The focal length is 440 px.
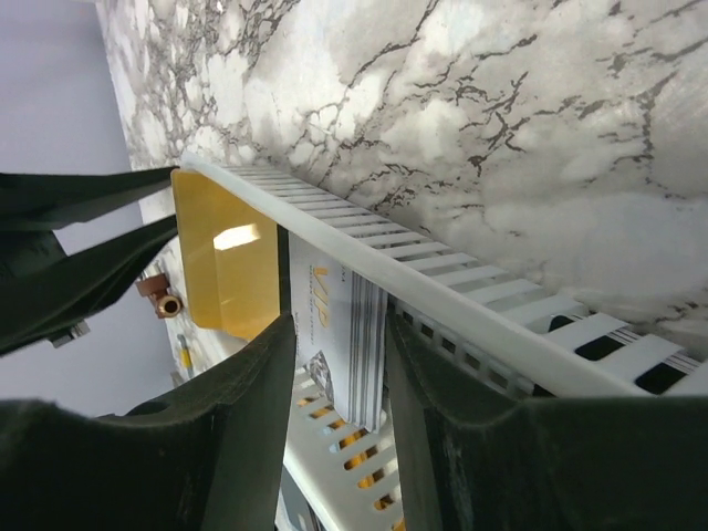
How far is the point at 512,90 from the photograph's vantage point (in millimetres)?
101

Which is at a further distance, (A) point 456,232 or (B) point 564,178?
(A) point 456,232

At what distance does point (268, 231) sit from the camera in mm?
189

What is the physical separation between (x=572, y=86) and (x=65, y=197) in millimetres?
203

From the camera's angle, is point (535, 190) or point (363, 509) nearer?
point (535, 190)

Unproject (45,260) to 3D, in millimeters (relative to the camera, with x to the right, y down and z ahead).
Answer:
(-155, -4, 214)

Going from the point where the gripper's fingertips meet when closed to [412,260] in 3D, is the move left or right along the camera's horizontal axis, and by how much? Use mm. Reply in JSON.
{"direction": "right", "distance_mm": 20}

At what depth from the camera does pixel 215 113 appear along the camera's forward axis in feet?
0.900

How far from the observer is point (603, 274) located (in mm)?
93

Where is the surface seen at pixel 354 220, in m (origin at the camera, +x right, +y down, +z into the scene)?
(-0.001, -0.015, 0.142)

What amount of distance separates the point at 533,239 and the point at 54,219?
0.703ft

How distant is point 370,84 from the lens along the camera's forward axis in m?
0.143

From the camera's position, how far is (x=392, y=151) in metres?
0.141

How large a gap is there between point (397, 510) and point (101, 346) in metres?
0.697

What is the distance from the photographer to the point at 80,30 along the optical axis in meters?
0.607

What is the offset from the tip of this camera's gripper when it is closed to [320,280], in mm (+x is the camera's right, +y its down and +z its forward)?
(-8, -15, 23)

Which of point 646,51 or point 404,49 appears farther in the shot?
point 404,49

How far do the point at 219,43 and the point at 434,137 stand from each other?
0.586 ft

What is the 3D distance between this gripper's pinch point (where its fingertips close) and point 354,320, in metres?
0.011

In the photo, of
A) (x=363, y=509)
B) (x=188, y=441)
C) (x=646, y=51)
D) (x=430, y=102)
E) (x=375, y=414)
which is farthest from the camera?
(x=375, y=414)

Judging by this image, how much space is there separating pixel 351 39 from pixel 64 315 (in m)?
0.176

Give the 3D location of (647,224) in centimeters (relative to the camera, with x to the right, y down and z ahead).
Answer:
(5.6, -0.9, 8.3)

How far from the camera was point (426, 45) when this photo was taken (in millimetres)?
119

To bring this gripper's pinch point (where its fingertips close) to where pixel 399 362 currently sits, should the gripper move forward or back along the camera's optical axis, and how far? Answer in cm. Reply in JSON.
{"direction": "back", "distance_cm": 5.0}

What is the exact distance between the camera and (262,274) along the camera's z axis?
0.656 ft

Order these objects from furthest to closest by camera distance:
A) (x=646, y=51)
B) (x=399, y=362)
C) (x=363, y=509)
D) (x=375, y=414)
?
(x=375, y=414), (x=363, y=509), (x=399, y=362), (x=646, y=51)

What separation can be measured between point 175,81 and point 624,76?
0.338 m
